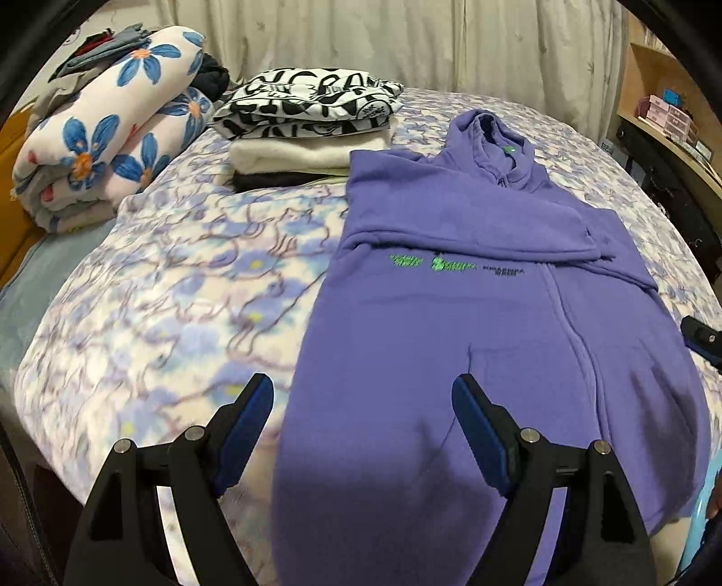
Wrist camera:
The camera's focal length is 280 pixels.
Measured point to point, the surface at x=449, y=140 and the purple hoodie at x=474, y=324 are 40 centimetres apart.
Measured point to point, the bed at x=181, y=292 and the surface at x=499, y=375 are 31 centimetres apart.
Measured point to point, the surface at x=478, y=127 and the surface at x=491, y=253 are 39 centimetres apart.
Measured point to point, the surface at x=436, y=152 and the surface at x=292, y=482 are 56 centimetres apart.
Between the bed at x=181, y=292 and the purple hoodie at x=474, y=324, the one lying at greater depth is the bed.
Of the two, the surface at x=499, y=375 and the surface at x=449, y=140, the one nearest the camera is the surface at x=499, y=375.
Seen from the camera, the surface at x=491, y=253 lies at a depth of 27 centimetres.
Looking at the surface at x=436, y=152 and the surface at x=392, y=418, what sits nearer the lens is the surface at x=392, y=418.
